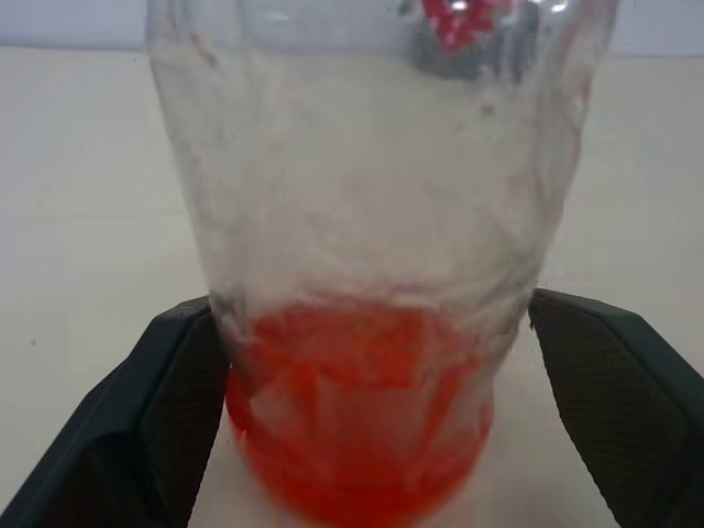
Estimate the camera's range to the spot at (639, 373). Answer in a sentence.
The spot at (639, 373) is at a depth of 65 mm.
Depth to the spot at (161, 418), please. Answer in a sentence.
The spot at (161, 418) has a depth from the camera of 62 mm.
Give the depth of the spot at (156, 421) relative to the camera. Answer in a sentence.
From the lens, the spot at (156, 421) is about 61 mm away.
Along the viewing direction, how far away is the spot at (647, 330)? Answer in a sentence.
In camera coordinates, the spot at (647, 330) has a depth of 71 mm.
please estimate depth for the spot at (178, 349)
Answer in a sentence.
Measured from the camera, the spot at (178, 349) is 69 mm away.
